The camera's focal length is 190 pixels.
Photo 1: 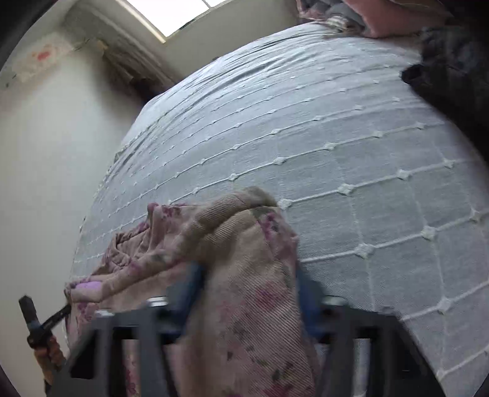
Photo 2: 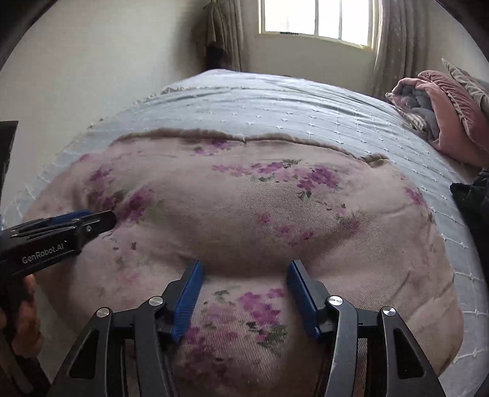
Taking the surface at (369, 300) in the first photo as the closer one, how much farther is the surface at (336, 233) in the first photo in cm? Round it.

5

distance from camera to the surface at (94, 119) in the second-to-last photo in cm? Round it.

140

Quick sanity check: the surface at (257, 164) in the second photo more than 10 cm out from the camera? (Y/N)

Y

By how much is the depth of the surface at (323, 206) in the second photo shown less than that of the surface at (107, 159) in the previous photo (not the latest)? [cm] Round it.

138

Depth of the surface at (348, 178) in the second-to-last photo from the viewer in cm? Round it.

20

